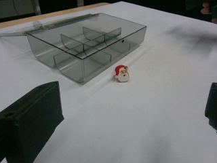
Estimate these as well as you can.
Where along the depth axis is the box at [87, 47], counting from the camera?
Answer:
Around 27.1 centimeters
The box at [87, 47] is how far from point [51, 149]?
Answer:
Around 18.0 centimeters
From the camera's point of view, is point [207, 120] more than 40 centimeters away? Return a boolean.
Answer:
False
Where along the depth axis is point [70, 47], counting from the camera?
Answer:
Around 29.0 centimeters
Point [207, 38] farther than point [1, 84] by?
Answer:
Around 17.0 centimeters
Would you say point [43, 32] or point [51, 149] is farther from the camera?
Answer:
Point [43, 32]
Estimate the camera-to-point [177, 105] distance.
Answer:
Around 19.3 centimeters
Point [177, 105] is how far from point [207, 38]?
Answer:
Around 30.1 centimeters
